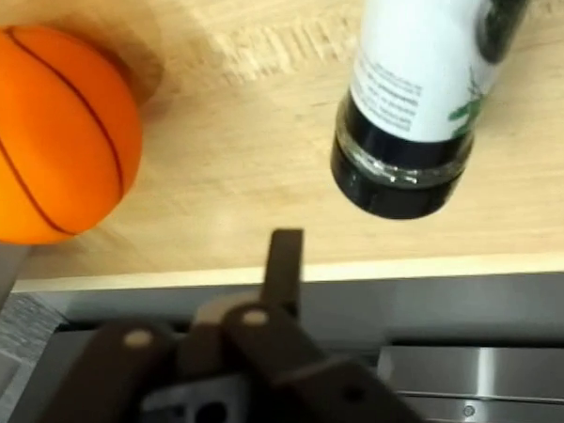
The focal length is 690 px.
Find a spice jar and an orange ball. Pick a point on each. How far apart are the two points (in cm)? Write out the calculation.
Spice jar: at (428, 33), depth ~ 17.8 cm
Orange ball: at (21, 136), depth ~ 23.8 cm
Difference in the image plane ~ 13.4 cm
Depth difference = 23.8 - 17.8 = 6.0 cm
Distance = sqrt(difference in the image plane**2 + depth difference**2) = sqrt(13.4**2 + 6.0**2) = 14.7 cm
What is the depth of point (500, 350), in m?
2.499
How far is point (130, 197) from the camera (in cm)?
38.4
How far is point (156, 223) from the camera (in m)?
0.399
